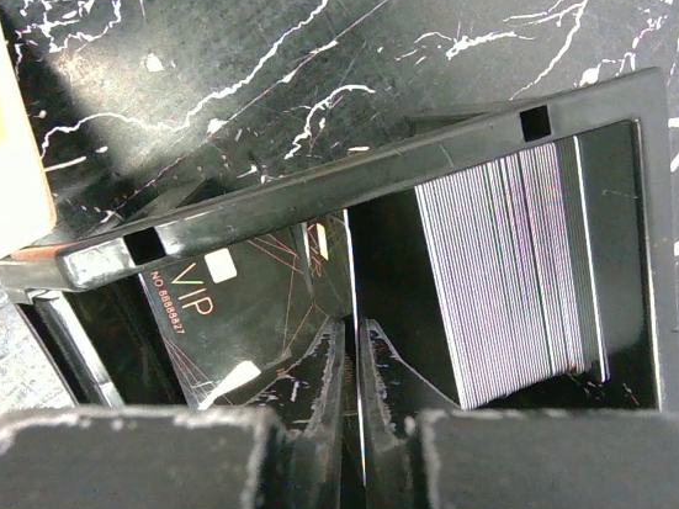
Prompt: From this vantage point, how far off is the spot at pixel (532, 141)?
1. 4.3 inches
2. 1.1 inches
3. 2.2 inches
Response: 1

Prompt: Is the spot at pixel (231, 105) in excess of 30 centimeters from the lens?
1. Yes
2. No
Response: 2

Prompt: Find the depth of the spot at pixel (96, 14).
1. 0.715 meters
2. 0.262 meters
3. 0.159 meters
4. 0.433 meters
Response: 3

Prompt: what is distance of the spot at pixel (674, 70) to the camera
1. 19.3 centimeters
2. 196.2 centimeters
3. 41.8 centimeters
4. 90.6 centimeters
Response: 1

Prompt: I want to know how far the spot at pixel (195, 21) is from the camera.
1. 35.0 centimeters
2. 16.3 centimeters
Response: 2

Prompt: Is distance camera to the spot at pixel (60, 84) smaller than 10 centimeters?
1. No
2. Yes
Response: 1

